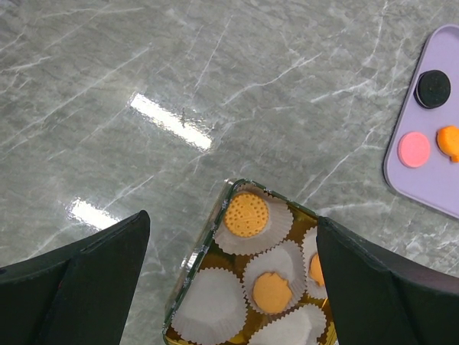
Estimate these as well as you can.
Teleop check — nudging the hand 20 cm forward, would it still be short of the purple tray at (446, 185)?
No.
Q: lateral offset of the pink disc at (414, 147) from the end effector's fingertips. Round it.
That's 21 cm to the right.
How far laterally do the gripper fingers have to travel to be aligned with the purple tray at (446, 185)? Round it.
27 cm to the right, approximately.
Find the left/right offset of the orange fish at (453, 143) relative to the tips of the gripper. Round it.
Just about 26 cm to the right.
how far is the pink disc at (414, 147) in front of gripper along the direction its pointing
Round it.
I'd say 19 cm.
